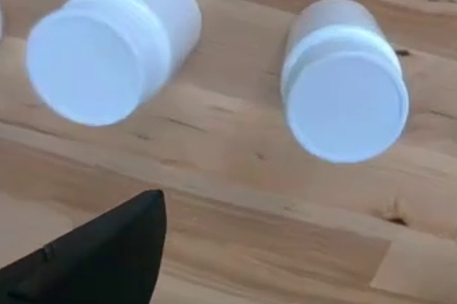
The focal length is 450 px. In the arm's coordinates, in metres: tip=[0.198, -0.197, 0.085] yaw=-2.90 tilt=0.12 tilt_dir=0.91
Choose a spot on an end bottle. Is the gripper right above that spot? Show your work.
End bottle: pixel (345, 96)
Spot straight below the gripper: (320, 153)
Error right in the picture ~ 0.007 m
Error up in the picture ~ 0.019 m
Picture right, in the arm's axes = (cos(yaw), sin(yaw)) = (cos(-2.90), sin(-2.90)) = (-0.971, -0.239)
Picture up, in the arm's axes = (-sin(yaw), cos(yaw)) = (0.239, -0.971)
Move = error right * picture right + error up * picture up = 0.007 * (-0.971, -0.239) + 0.019 * (0.239, -0.971) = (-0.002, -0.020) m
New position = tip + move = (0.198, -0.197) + (-0.002, -0.020) = (0.196, -0.217) m
Distance to move = sqrt((-0.002)**2 + (-0.020)**2) = 0.02010 m
Lined up (within 0.02 m)? 0.02010 >= 0.02, so no
